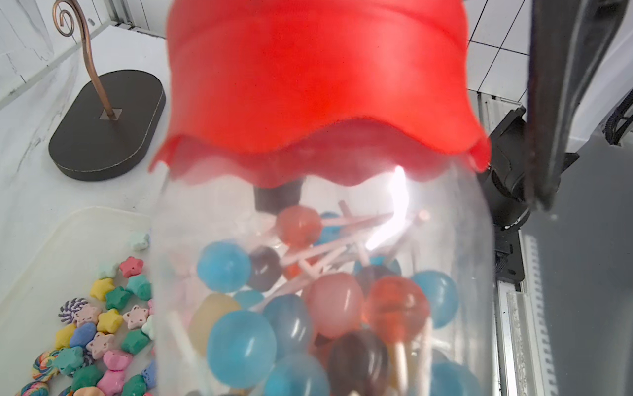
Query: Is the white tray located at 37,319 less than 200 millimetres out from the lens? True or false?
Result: false
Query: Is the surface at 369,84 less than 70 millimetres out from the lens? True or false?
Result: true
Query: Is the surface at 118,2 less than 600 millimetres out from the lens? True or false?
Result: false
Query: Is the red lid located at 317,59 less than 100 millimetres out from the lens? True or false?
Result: true
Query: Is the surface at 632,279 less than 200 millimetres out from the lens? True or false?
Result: false
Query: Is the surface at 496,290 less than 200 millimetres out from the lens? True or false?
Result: false
